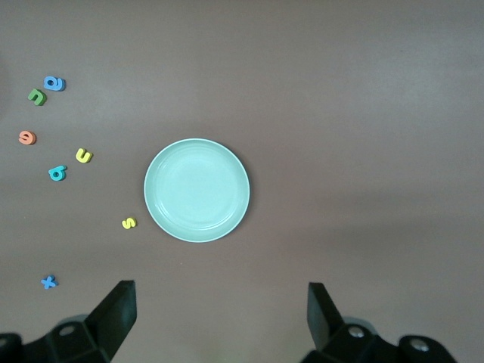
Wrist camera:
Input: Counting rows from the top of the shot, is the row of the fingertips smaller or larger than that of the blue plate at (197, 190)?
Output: larger
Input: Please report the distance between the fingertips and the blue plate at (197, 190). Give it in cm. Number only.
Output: 41.4
